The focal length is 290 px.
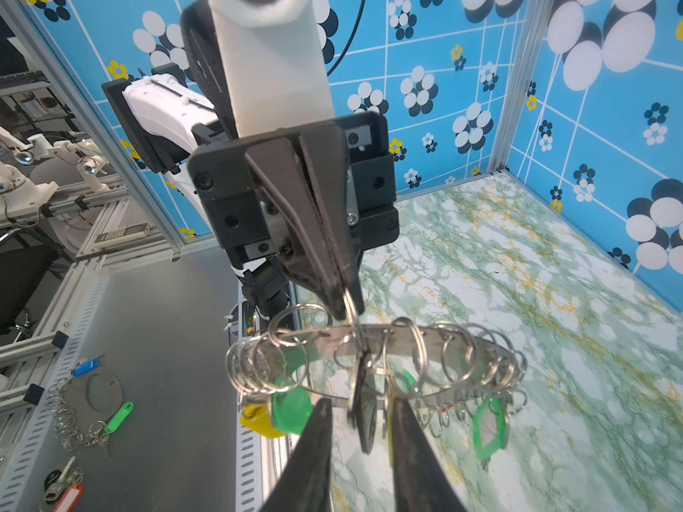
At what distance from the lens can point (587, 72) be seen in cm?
59.5

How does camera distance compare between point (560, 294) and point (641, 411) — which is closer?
point (641, 411)

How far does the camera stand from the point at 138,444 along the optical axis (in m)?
0.516

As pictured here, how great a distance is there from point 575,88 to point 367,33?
500mm

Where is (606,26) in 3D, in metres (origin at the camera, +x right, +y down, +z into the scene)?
(0.542, -0.443, 0.536)

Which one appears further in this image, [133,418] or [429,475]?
[133,418]

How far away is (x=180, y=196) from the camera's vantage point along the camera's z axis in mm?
751

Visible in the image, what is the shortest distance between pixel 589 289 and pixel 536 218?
21.9cm

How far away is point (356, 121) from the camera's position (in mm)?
149

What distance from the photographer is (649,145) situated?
1.699 ft

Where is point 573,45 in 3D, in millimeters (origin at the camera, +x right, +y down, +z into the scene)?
(531, -455, 608)

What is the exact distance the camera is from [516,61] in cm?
72.5

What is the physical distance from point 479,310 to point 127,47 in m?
0.839

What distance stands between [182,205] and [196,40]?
683 millimetres

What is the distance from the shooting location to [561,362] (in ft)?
1.612

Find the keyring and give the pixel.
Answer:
(430, 340)

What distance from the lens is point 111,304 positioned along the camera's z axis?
729mm

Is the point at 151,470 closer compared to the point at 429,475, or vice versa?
the point at 429,475
